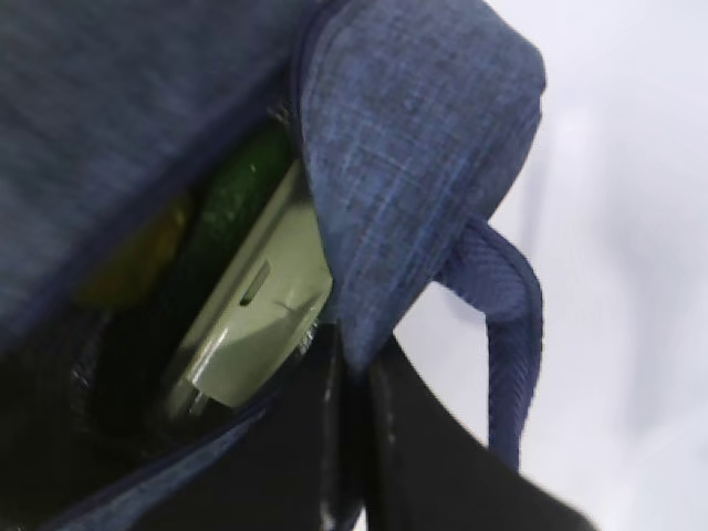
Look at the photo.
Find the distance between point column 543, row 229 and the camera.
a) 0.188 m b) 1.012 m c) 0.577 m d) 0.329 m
d)
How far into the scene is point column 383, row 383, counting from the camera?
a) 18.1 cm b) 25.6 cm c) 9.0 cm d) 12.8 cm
c)
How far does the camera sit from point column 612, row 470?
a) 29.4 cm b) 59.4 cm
a)
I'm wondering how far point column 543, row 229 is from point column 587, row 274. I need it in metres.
0.036 m
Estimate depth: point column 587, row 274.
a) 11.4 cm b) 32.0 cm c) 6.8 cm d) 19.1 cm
b)
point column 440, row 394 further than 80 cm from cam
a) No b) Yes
a)
